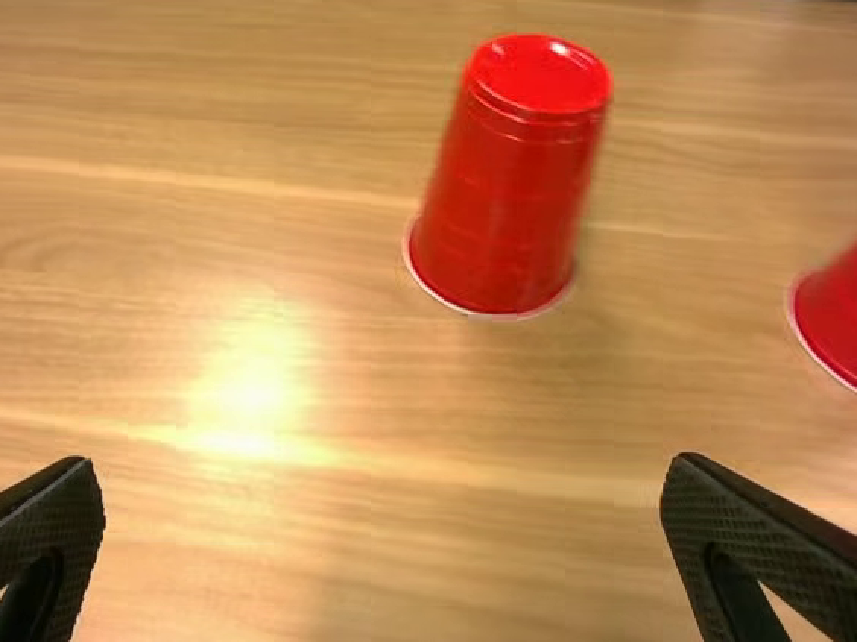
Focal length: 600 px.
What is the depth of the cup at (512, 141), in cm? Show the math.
True size ≈ 13.5 cm
Endpoints: (478, 313), (534, 35)
Size in the image = √((534 − 478)² + (313 − 35)²) = 284 px
Distance = focal length × true size / size in the image = 600 × 13.5 / 284 = 28.5 cm
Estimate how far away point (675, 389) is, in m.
0.287
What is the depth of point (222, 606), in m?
0.219
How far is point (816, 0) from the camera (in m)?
0.561
